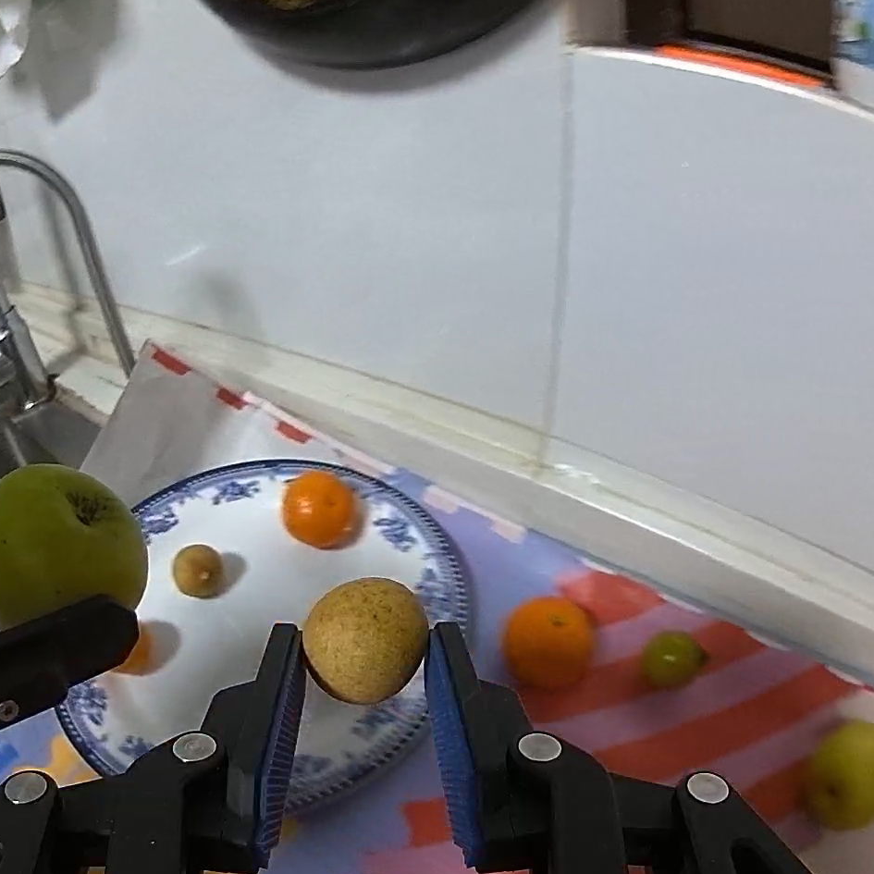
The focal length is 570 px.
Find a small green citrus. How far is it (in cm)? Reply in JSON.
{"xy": [671, 658], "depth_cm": 22.1}
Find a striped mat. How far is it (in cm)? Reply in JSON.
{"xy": [727, 739], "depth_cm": 20.5}
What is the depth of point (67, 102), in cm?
34.9
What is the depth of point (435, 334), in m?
0.29
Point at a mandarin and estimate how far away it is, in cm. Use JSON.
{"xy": [322, 508], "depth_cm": 30.0}
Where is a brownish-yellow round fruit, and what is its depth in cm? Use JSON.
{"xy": [366, 651], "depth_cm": 10.6}
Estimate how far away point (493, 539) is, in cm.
30.2
